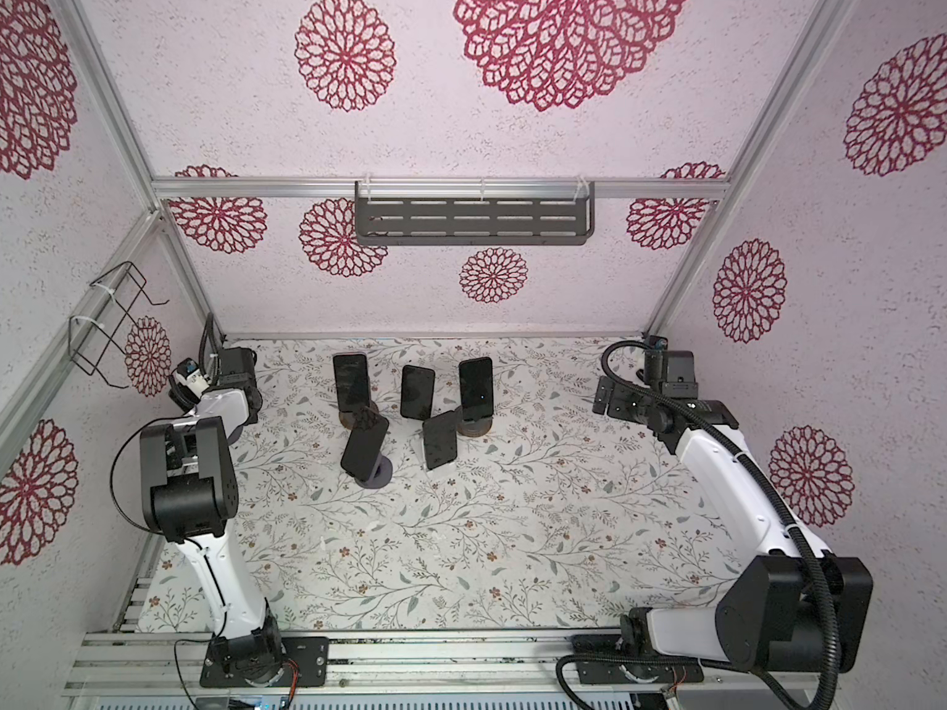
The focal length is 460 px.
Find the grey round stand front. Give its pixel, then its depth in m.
(382, 471), 0.984 m
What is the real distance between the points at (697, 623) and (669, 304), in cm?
85.4
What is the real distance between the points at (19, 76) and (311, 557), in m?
0.874
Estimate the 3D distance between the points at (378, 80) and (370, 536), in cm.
83.9
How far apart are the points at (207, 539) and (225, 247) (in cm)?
74.6
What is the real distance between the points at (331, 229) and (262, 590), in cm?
75.7
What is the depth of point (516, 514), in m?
0.924
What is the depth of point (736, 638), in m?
0.460
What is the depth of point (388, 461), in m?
0.997
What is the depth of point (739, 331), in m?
0.970
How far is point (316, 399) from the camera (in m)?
1.106
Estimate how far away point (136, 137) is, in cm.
87.5
